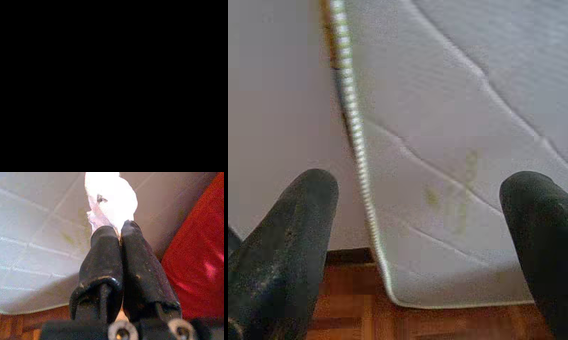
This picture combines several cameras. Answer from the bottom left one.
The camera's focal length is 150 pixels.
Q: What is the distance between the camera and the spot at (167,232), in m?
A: 0.351 m, roughly.
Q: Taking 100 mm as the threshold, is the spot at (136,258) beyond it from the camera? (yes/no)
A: No.
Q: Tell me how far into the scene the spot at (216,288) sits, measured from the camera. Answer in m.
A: 0.332 m.
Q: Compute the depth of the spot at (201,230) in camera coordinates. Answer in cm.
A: Close to 28.0 cm.
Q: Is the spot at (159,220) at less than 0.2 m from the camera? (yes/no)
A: No.
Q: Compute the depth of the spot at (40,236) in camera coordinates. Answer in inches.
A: 11.3 in from the camera.
